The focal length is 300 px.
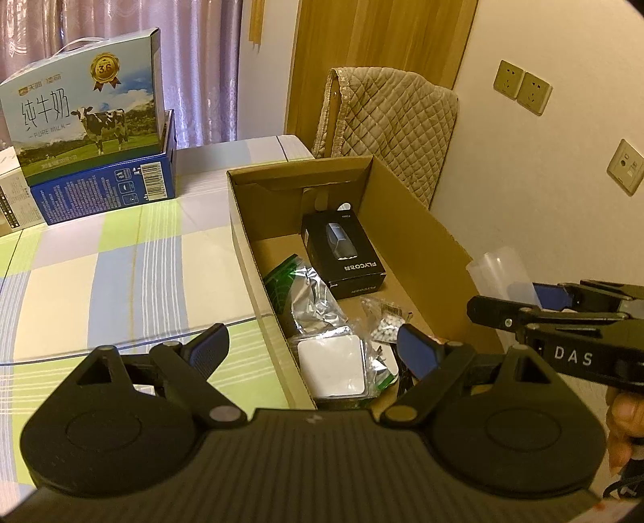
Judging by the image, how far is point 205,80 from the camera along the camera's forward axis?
3.782ft

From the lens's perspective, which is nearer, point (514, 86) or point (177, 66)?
point (514, 86)

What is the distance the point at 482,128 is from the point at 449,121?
106 mm

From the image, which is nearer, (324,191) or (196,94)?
(324,191)

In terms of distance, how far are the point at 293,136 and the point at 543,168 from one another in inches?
24.73

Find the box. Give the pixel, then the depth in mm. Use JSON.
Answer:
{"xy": [407, 209], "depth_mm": 373}

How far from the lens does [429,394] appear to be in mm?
67

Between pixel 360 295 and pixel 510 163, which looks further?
pixel 510 163

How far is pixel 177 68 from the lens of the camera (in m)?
1.073

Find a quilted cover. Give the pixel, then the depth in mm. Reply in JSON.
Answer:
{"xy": [395, 125], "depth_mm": 707}

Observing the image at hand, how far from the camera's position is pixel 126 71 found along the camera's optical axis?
301 mm

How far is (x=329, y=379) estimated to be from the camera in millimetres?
244

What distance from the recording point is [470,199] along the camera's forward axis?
797 mm

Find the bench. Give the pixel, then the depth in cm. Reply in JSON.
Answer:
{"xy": [121, 262], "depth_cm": 38.2}

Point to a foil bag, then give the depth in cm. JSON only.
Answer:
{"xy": [310, 298], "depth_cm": 33.0}

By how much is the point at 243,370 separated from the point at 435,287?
0.821 ft

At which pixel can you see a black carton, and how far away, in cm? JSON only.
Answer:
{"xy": [342, 254], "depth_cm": 38.8}

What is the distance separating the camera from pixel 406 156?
2.580 ft

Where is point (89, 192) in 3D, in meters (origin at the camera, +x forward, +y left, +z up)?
(0.402, 0.386, 0.108)

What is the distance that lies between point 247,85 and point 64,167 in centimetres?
86.6

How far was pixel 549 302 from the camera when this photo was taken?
170 millimetres

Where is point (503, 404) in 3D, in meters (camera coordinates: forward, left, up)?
(0.055, -0.046, -0.036)

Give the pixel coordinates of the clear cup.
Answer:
(499, 274)
